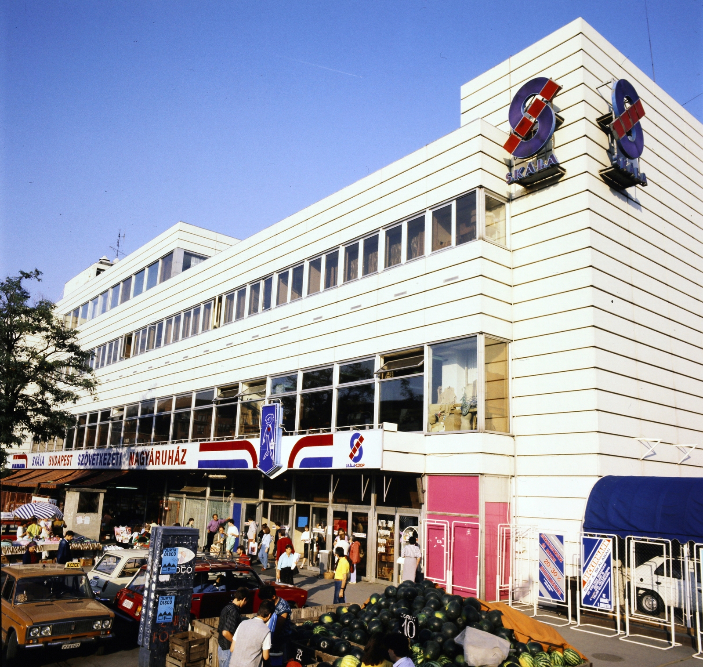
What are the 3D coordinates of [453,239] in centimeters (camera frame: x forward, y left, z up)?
(1966, -319, 295)

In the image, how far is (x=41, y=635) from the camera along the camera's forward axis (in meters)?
10.4

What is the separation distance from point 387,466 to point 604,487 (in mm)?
5664

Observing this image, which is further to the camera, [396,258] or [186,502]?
[186,502]

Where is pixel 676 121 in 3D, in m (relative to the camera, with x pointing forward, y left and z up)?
(23.67, -12.23, 7.98)

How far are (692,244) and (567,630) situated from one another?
15.3 m

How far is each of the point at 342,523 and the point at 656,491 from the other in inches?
409

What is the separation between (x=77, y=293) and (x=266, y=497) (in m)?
34.1

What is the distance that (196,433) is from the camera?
3100 centimetres

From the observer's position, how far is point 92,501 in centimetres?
3569

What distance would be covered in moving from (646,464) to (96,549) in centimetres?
1932

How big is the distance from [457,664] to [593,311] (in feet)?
36.8

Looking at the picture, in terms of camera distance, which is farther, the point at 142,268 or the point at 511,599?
the point at 142,268

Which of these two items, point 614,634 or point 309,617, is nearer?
point 309,617

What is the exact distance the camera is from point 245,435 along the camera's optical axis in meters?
27.5

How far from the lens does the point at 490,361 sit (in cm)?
1836

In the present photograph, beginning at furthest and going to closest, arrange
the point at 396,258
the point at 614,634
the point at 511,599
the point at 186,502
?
the point at 186,502 → the point at 396,258 → the point at 511,599 → the point at 614,634

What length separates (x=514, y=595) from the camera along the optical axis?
55.8 feet

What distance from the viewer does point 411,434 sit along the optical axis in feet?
61.2

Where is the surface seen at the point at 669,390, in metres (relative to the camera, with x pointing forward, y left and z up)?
(19.92, -10.07, -1.80)

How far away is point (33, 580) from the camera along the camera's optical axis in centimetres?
1159

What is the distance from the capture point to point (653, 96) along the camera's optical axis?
891 inches

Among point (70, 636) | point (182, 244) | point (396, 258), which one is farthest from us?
point (182, 244)
